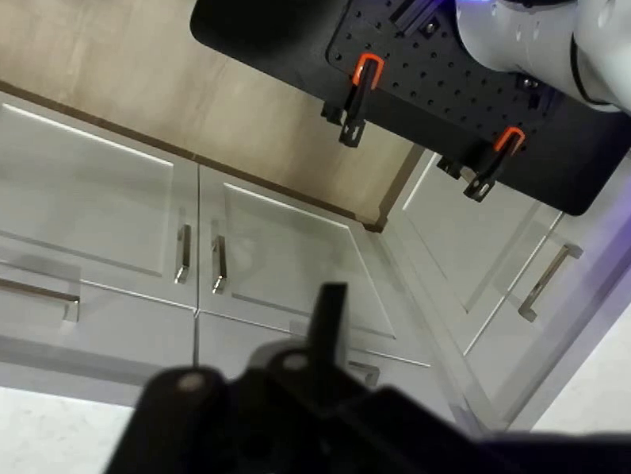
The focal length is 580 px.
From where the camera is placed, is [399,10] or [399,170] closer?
[399,10]

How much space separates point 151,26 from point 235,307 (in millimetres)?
752

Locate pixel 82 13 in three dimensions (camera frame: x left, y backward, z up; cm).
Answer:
(49.7, -134.2, 48.3)

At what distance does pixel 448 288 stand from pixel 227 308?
47.9 cm

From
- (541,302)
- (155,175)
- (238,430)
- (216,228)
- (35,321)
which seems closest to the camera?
(238,430)

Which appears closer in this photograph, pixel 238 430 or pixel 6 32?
pixel 238 430

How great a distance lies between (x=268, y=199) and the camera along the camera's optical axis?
145.0 centimetres

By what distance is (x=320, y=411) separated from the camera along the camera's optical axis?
98 mm

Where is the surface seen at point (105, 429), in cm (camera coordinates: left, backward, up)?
(23.0, -68.4, -21.4)

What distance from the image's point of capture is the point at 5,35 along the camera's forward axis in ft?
4.41

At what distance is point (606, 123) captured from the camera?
0.76 metres

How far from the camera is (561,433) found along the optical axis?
852 mm

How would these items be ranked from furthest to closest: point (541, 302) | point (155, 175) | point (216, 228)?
point (155, 175) → point (216, 228) → point (541, 302)

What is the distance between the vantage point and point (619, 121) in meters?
0.76

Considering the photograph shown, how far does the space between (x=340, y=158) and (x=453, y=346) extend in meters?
0.67

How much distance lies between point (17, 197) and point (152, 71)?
557 mm

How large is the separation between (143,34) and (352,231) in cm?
66.8

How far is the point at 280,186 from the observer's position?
5.259ft

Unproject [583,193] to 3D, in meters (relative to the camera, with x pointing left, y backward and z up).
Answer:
(-0.389, -0.803, 0.064)

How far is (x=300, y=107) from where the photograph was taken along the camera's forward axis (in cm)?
151.1

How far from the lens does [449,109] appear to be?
71.3 cm

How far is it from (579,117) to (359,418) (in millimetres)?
765

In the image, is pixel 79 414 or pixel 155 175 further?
pixel 155 175
